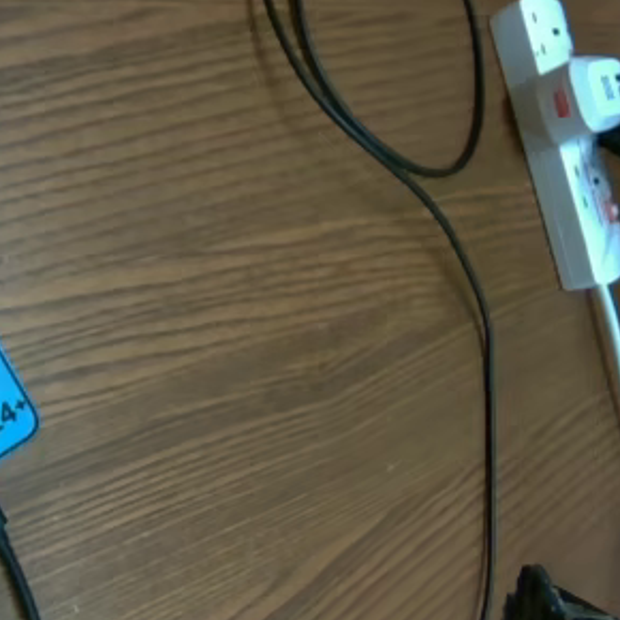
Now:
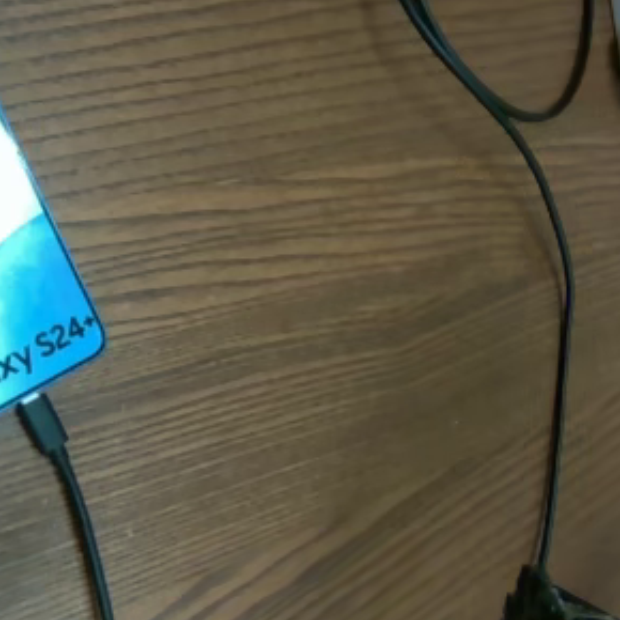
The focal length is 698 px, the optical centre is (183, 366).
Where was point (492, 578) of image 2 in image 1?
[443, 615]
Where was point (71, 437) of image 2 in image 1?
[10, 519]
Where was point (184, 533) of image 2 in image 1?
[131, 603]
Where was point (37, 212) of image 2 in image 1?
out of view
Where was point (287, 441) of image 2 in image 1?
[227, 502]
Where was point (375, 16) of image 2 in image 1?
[281, 92]
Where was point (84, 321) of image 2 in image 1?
[16, 405]
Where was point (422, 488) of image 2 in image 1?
[364, 535]
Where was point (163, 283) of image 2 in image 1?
[93, 360]
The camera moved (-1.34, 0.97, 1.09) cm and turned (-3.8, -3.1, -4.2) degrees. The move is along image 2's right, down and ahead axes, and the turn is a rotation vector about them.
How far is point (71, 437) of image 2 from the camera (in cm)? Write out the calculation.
In image 1: (10, 519)
Lens distortion: small
Corrected for the turn = (10, 519) rotated by (3.8, 3.1, 4.2) degrees = (43, 458)
Shift in x = 43 - 71 = -28 px
Pixels from centre = 43 - 183 = -140 px
Depth = (focal length * move right - pixels from centre * move ahead) / shift = (698 * (-1.34) - (-140) * 1.09) / (-28) = (-935.32 - (-152.6)) / (-28) = -782.72 / (-28) = 28.0 cm
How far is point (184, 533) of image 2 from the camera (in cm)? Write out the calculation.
In image 1: (131, 603)
Lens distortion: small
Corrected for the turn = (131, 603) rotated by (3.8, 3.1, 4.2) degrees = (154, 549)
Shift in x = 154 - 184 = -30 px
Pixels from centre = 154 - 183 = -29 px
Depth = (focal length * move right - pixels from centre * move ahead) / shift = (698 * (-1.34) - (-29) * 1.09) / (-30) = (-935.32 - (-31.61)) / (-30) = -903.71 / (-30) = 30.1 cm
